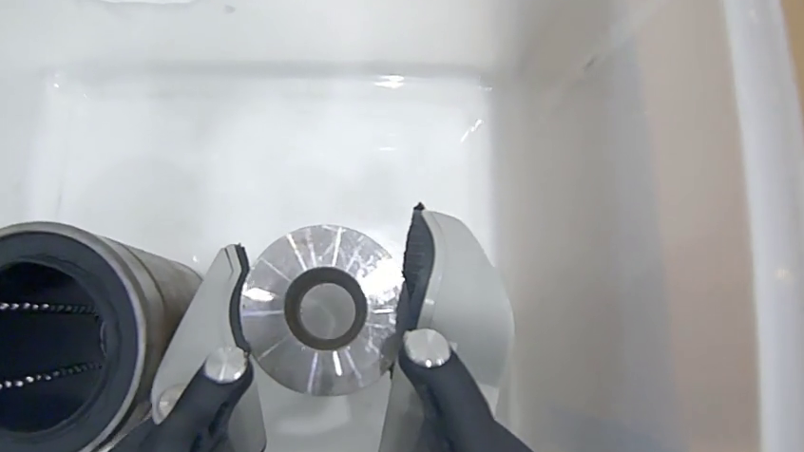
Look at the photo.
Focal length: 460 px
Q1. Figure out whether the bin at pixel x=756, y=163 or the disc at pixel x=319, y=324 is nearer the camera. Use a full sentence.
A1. The disc at pixel x=319, y=324 and the bin at pixel x=756, y=163 differ in depth, and the closer of them is the bin.

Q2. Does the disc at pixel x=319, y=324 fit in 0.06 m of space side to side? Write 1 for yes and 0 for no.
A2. 1

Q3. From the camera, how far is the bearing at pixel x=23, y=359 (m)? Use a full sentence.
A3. Seen from the camera, the bearing at pixel x=23, y=359 lies at a depth of 0.105 m.

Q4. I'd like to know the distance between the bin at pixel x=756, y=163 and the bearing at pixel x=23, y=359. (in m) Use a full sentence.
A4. A straight line from the bin at pixel x=756, y=163 to the bearing at pixel x=23, y=359 would be 0.151 m long.

